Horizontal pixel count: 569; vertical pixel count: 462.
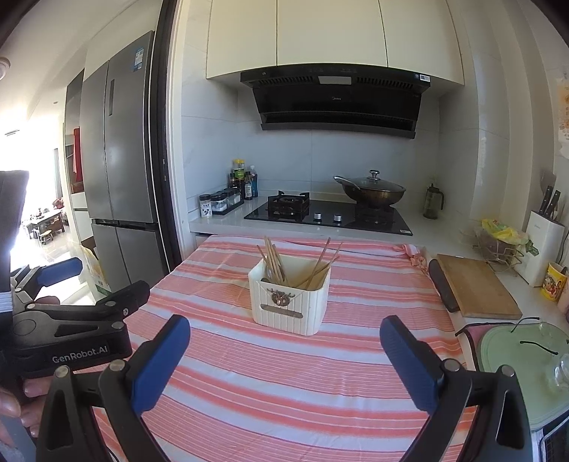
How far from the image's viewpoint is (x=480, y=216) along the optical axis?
0.73 meters

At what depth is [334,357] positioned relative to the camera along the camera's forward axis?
406 millimetres

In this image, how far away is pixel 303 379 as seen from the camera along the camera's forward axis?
0.36m

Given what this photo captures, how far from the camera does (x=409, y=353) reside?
80 millimetres

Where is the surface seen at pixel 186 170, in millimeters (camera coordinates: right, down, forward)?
(-451, -286, 974)

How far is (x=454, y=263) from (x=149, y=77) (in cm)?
145.6

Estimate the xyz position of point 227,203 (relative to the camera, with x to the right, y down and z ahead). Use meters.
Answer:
(-0.300, -0.149, 1.183)

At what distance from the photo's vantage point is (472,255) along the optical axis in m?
0.68

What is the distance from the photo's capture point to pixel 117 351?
0.278 feet

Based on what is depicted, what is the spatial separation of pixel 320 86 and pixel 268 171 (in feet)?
2.12

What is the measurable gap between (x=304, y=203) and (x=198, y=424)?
3.494 feet

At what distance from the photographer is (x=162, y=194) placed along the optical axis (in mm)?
938

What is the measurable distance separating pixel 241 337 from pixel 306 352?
0.15 m

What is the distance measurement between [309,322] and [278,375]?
0.13 m

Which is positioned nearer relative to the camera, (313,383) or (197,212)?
(313,383)

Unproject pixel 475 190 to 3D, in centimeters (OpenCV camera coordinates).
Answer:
(79.7, -18.5, 71.1)

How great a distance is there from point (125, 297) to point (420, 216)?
4.380 ft

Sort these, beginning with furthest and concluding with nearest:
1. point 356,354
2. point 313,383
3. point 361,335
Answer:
point 361,335 → point 356,354 → point 313,383

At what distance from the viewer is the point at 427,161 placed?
1.15 meters

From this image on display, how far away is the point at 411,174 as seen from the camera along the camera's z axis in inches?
47.58

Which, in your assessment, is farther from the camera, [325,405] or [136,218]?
[136,218]

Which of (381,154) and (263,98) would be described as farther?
(381,154)

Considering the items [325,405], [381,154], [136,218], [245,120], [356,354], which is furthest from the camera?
[245,120]
